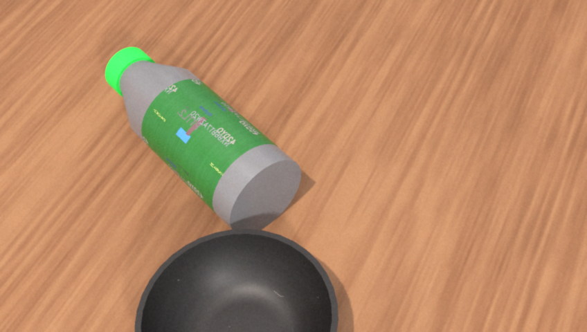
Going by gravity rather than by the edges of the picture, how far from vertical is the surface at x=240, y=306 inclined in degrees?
90 degrees
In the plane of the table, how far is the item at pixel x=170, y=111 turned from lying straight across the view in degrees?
49 degrees
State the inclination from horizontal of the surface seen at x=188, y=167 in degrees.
62 degrees
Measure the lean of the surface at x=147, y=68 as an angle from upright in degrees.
66 degrees
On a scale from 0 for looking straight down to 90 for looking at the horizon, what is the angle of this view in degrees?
38 degrees
